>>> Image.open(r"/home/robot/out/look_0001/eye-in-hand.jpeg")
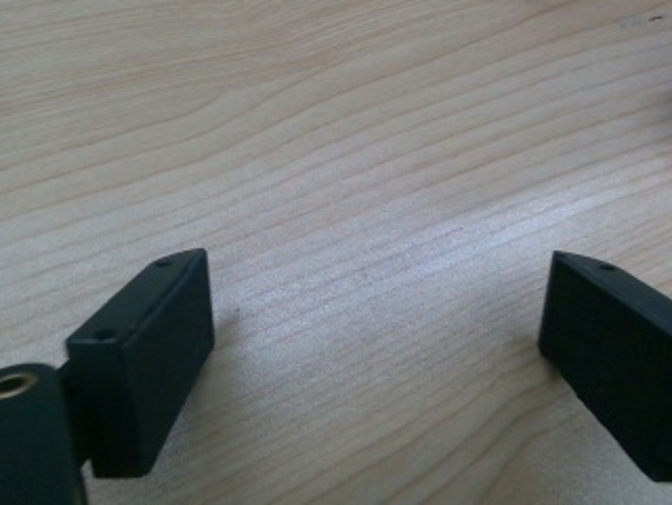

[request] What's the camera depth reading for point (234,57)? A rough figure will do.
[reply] roughly 6 inches
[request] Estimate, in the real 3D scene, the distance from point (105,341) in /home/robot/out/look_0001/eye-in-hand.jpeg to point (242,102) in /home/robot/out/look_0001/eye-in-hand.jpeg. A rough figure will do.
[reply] roughly 4 inches
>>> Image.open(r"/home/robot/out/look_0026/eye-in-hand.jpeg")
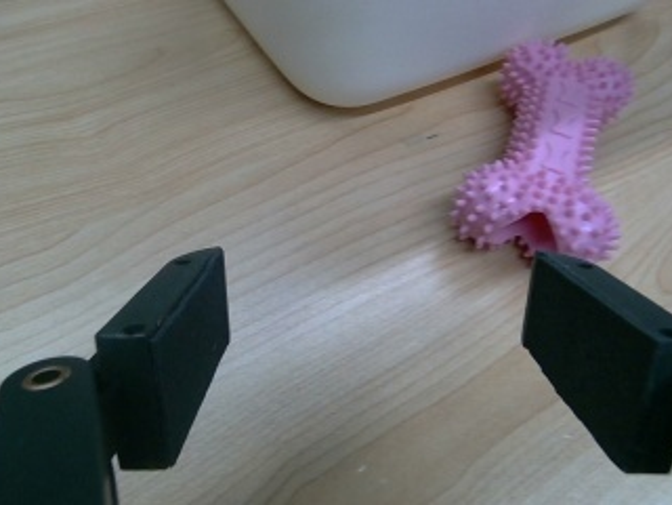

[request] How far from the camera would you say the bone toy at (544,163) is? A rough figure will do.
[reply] roughly 7 inches
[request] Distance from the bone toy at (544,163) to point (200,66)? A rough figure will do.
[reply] roughly 7 inches
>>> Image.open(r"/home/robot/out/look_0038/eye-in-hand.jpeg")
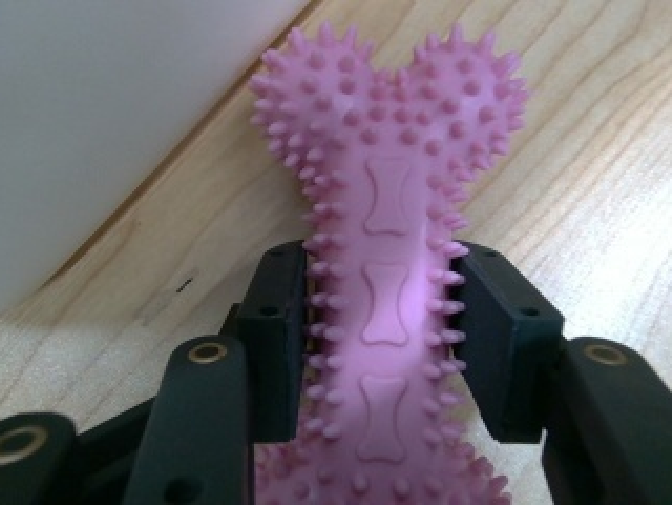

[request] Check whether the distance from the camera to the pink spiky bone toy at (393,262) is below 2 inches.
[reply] nope
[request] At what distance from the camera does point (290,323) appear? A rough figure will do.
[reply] roughly 3 inches
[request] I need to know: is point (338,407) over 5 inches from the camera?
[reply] nope
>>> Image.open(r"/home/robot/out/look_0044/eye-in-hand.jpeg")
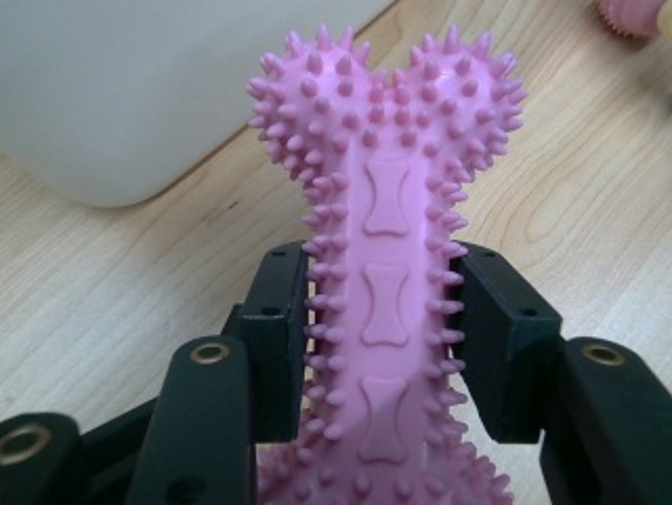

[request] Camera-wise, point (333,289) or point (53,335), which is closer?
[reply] point (333,289)
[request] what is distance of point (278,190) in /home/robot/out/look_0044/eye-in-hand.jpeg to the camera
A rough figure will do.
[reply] roughly 8 inches
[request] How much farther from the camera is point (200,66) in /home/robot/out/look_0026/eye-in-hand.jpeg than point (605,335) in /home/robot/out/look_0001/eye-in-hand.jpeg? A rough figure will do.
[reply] 6 inches
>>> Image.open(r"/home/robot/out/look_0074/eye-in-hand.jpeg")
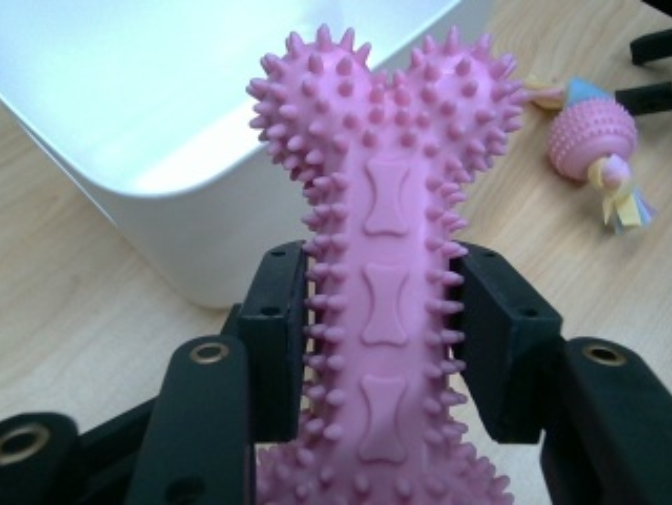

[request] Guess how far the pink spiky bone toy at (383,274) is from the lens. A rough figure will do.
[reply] roughly 3 inches
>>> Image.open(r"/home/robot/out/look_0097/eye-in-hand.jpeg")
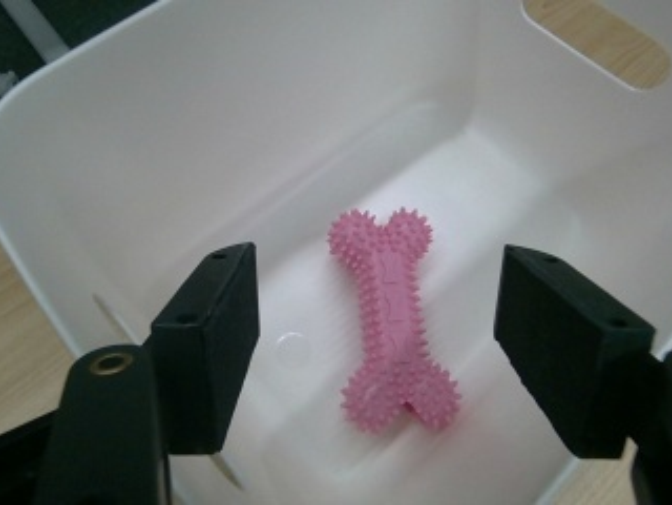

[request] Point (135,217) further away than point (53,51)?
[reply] nope
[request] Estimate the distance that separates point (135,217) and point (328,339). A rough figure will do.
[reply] roughly 5 inches
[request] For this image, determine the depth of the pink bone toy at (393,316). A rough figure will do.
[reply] roughly 9 inches
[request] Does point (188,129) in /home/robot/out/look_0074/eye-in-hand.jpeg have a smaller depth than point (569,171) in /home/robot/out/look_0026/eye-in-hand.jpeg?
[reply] nope
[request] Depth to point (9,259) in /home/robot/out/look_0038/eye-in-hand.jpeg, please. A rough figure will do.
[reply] roughly 4 inches
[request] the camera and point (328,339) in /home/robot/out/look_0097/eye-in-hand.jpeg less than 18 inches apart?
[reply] yep
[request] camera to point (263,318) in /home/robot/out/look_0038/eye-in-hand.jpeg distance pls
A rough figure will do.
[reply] roughly 3 inches
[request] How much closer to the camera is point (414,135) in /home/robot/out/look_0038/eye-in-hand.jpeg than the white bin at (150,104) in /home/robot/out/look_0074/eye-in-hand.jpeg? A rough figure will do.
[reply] 10 inches
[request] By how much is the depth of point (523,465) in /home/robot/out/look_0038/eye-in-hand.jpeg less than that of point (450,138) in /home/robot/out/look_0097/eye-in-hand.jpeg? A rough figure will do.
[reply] 8 inches
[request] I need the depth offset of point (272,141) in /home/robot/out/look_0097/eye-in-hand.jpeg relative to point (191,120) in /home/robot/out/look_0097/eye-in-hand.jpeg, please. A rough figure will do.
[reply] roughly 2 inches
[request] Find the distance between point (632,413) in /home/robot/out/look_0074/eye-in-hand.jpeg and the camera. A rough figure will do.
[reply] roughly 2 inches
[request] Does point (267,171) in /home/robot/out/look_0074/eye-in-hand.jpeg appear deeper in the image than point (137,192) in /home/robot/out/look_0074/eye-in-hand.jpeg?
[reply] yep
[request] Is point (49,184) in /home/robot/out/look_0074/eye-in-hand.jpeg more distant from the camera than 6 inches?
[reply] yep
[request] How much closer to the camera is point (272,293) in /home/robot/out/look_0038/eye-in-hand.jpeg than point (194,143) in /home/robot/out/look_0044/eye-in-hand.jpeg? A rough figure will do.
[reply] 4 inches
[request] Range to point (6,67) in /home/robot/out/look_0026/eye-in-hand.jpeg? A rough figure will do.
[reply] roughly 9 inches
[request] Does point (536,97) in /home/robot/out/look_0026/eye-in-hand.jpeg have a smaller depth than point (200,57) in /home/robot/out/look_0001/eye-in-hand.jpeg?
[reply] nope
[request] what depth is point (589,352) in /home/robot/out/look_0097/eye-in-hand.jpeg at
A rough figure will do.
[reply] roughly 3 inches
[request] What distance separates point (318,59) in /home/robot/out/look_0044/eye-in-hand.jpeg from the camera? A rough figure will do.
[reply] roughly 3 inches
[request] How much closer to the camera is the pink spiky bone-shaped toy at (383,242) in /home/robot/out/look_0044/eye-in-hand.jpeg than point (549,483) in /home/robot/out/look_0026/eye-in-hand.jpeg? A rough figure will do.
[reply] 2 inches
